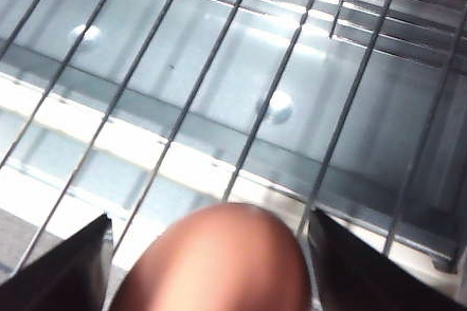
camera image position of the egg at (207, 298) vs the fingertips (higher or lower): lower
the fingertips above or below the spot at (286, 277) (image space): above
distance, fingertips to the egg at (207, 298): 3.0 cm
